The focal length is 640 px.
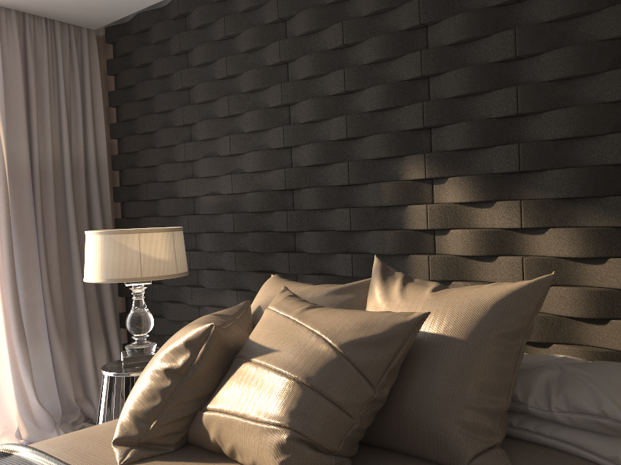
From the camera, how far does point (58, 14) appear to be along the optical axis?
12.8 feet

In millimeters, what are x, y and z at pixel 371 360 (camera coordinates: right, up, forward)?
(153, -323, 1612)

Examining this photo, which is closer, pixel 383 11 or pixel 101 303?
pixel 383 11

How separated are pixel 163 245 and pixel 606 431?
6.58 ft

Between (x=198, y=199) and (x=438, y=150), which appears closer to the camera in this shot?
(x=438, y=150)

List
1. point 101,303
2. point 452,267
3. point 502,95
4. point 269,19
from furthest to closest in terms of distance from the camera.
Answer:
1. point 101,303
2. point 269,19
3. point 452,267
4. point 502,95

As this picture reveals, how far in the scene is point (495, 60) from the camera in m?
2.24

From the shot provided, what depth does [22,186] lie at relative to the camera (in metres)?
3.79

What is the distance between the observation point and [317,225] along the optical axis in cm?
294

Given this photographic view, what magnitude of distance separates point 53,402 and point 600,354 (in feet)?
10.0

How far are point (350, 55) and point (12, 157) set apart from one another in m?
2.14

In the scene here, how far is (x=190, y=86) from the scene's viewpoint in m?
3.56

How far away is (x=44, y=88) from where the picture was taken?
394 cm

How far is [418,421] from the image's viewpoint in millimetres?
1639

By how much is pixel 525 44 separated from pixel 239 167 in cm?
165

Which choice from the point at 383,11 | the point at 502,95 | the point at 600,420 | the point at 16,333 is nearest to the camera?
the point at 600,420

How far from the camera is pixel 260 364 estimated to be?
5.57 ft

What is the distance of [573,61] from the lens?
2021 mm

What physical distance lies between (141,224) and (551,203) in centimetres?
262

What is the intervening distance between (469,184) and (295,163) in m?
0.98

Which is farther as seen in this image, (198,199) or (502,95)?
(198,199)

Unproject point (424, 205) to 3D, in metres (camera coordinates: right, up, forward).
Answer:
(0.44, 0.11, 2.48)

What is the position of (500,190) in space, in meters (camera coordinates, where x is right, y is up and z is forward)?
(0.69, 0.15, 2.26)
